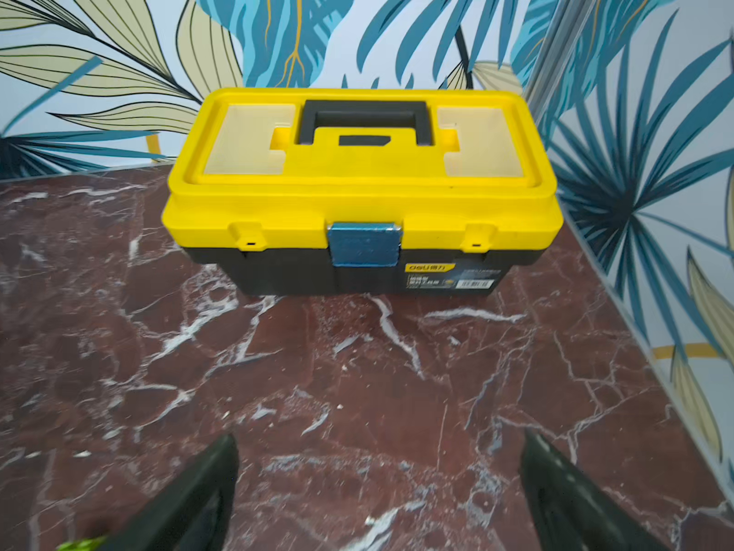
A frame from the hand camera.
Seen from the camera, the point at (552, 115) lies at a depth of 54.1 cm.
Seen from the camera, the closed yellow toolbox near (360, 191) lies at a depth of 25.9 cm.
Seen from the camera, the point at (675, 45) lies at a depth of 33.5 cm.
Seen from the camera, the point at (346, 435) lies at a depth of 33.5 cm.
